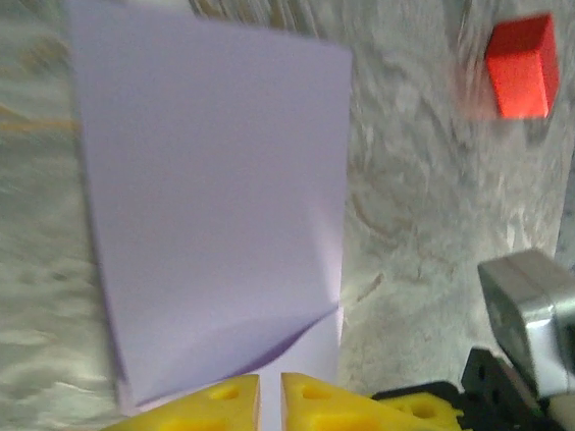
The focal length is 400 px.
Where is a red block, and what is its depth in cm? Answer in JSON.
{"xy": [521, 51], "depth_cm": 23.7}
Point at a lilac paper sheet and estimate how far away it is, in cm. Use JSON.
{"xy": [215, 122], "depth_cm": 11.6}
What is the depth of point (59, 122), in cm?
8.7
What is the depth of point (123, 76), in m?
0.096
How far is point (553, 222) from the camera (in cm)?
48.3
